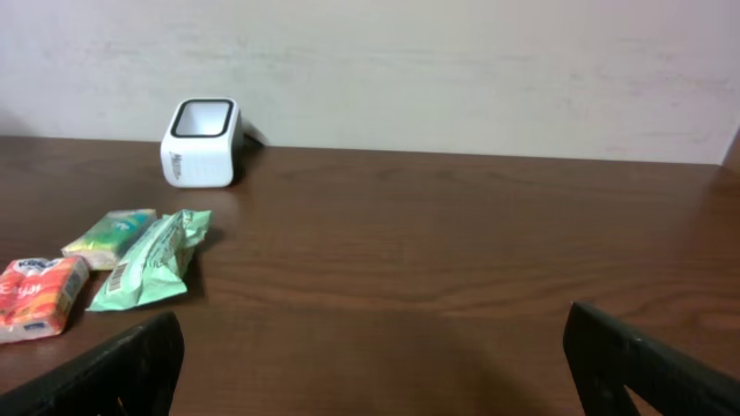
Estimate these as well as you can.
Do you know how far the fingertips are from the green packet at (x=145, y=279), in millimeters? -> approximately 270 mm
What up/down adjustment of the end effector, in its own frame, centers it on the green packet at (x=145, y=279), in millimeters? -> down 106 mm
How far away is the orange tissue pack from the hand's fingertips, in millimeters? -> approximately 328 mm
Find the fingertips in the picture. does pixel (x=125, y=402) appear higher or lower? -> lower
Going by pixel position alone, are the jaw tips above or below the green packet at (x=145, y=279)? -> below
